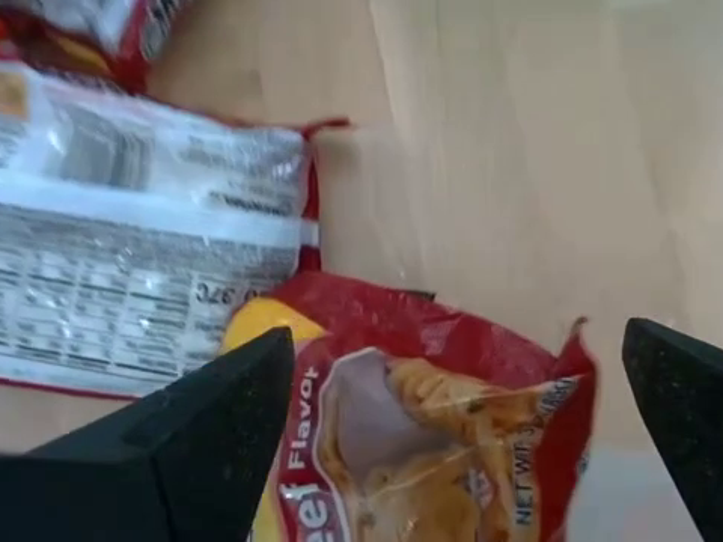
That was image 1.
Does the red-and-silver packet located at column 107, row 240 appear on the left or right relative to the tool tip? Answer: left
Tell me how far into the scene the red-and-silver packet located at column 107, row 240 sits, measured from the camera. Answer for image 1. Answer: 15.4 cm
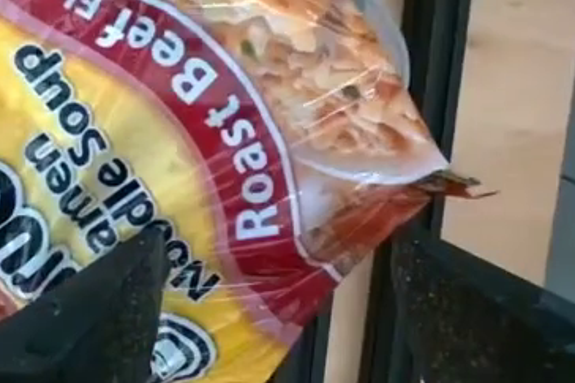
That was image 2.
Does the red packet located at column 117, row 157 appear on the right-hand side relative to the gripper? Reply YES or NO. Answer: NO
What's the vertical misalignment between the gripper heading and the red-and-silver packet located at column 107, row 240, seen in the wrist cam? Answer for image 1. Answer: up: 1.1 cm
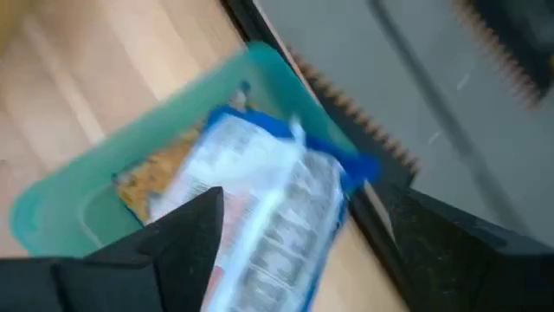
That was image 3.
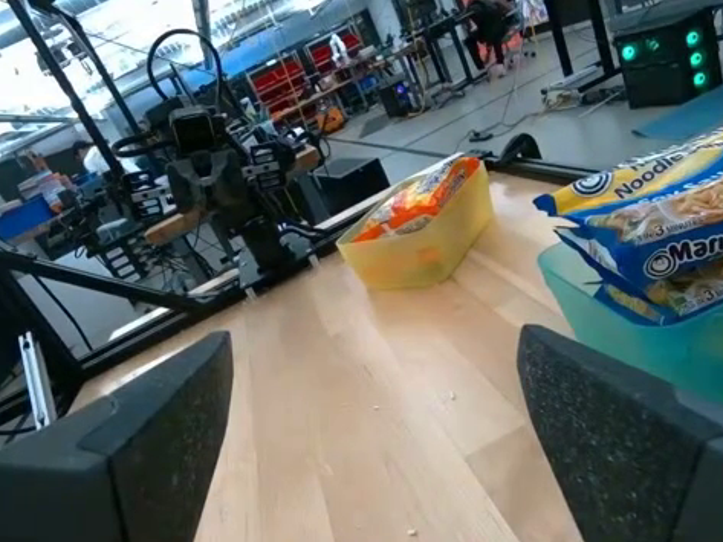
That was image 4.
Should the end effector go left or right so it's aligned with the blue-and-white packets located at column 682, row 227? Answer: right
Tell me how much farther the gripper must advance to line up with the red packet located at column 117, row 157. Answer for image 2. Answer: 1.9 cm
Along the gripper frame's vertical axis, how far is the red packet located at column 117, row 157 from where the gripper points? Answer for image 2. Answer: up: 1.6 cm
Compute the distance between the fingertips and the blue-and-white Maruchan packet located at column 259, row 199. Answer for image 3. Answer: 5.9 cm
